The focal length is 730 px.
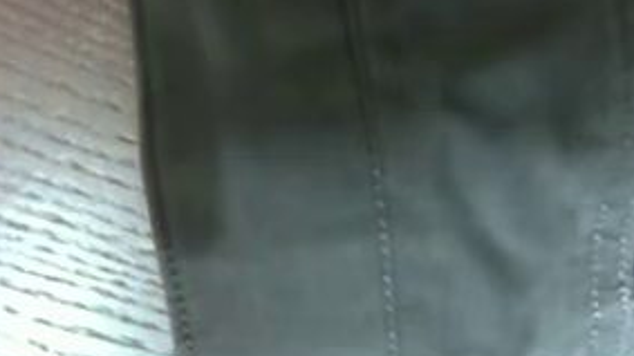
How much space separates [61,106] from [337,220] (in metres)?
0.060

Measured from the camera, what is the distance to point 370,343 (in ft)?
0.553

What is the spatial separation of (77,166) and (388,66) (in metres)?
0.067

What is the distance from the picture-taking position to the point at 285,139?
15.7 cm

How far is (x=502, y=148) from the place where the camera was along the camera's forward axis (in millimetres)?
162

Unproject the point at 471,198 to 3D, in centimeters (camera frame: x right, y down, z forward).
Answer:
(3.6, 0.5, 16.4)

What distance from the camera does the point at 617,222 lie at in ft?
0.562

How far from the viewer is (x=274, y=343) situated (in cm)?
16.6

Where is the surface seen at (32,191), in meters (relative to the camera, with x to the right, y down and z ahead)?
(-0.056, 0.003, 0.155)

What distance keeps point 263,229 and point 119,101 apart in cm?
3.9

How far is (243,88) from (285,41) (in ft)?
0.043

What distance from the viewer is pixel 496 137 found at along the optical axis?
161 mm

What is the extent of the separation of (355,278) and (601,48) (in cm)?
7.8

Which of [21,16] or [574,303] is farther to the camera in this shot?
[574,303]

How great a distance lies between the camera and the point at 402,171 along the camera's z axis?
160mm

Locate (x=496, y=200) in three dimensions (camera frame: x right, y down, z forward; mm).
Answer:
(42, 5, 165)

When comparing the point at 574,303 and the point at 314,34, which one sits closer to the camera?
the point at 314,34

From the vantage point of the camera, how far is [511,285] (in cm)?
17.1

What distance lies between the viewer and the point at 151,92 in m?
0.153

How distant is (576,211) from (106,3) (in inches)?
4.46
